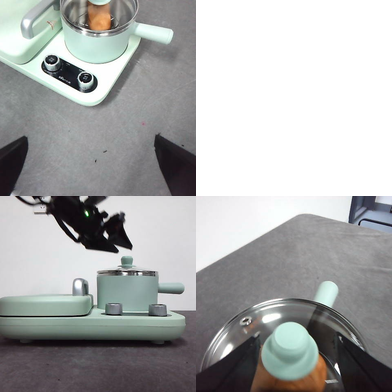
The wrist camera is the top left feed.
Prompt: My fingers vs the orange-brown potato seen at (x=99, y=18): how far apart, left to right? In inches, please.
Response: 0.7 right

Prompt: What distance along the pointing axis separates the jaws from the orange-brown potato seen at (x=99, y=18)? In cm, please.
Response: 30.5

